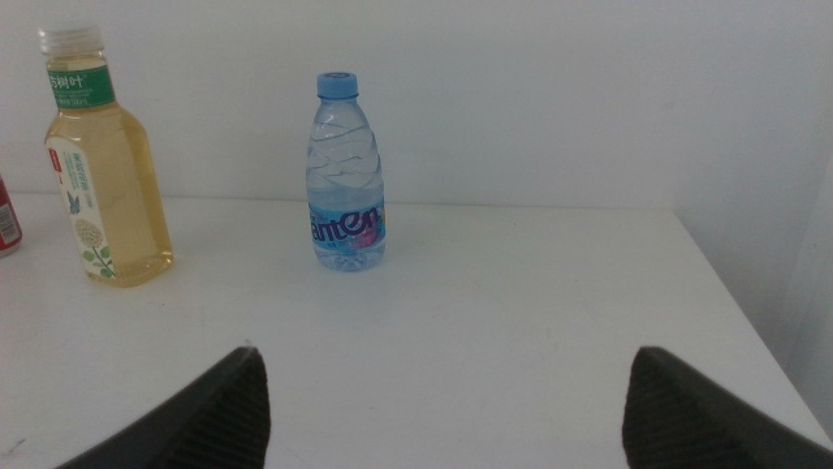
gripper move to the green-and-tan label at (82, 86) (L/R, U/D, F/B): 9.8 in left / 1.1 in up / 13.1 in forward.
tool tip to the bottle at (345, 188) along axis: 14.4 in.
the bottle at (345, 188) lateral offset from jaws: 2.6 in left.
